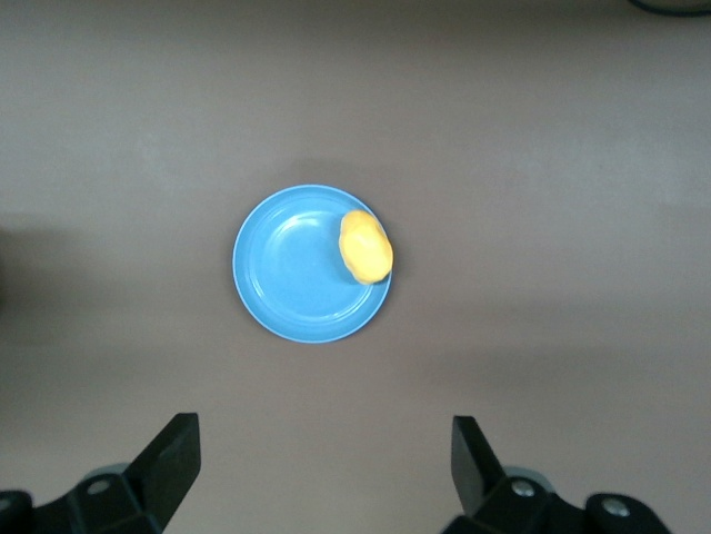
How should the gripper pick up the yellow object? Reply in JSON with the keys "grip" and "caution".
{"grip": "close the fingers gently across its narrower sides", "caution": "lift straight up so the dish beneath it isn't tipped or dragged"}
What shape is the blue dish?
Round
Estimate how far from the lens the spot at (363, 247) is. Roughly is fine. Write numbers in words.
Twenty inches.
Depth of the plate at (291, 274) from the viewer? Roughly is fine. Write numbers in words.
Twenty-two inches.
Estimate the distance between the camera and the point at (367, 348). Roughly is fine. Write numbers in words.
Twenty-three inches.
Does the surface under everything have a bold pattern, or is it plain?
Plain, with soft shadows
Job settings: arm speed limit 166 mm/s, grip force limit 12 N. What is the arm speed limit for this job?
The arm speed limit is 166 mm/s.
